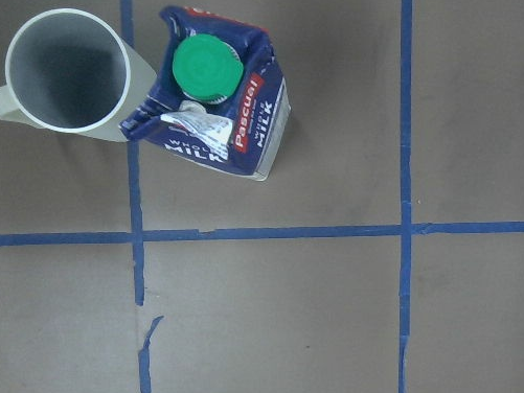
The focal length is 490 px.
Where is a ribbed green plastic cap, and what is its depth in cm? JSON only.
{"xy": [207, 70], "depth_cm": 24.2}
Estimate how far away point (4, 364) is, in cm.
44.6
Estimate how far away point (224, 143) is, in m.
0.237
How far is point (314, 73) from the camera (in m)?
0.433
